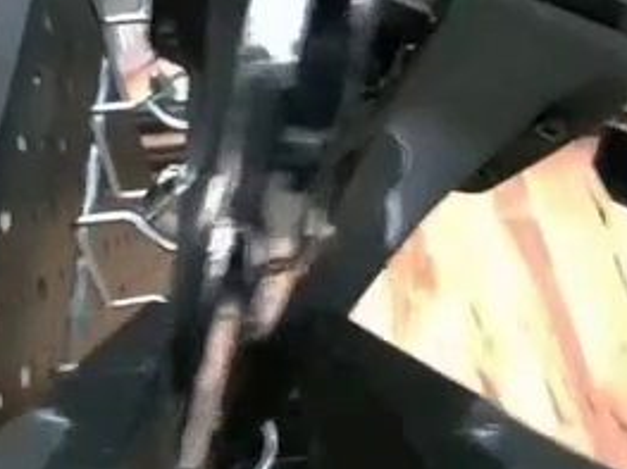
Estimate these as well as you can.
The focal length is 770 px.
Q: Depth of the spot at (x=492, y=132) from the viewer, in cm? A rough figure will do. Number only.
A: 12
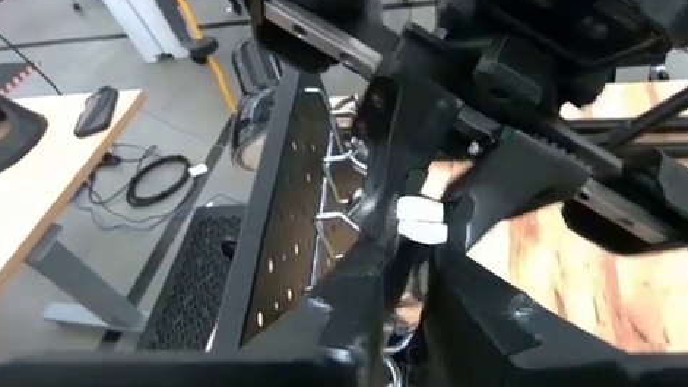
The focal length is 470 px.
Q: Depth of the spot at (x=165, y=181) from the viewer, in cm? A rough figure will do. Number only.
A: 227
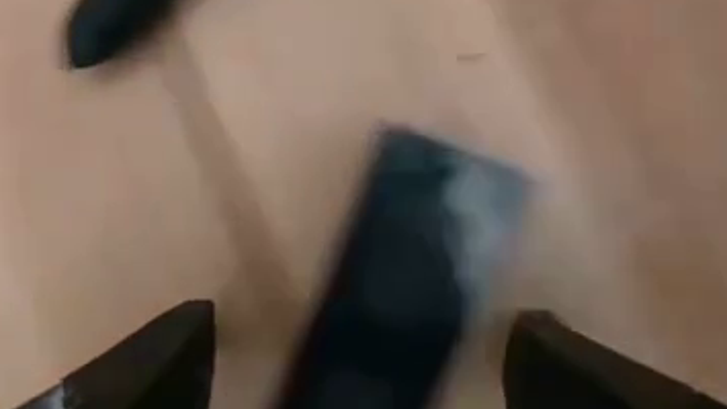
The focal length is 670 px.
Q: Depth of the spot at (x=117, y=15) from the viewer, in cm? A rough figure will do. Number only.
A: 11
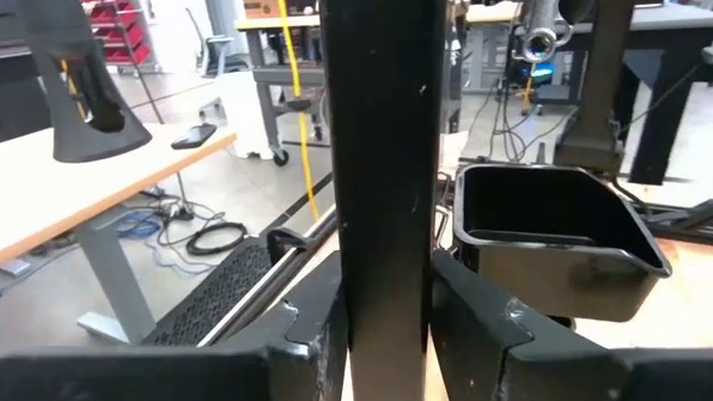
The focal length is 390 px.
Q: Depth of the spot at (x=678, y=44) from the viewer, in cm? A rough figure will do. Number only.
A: 93
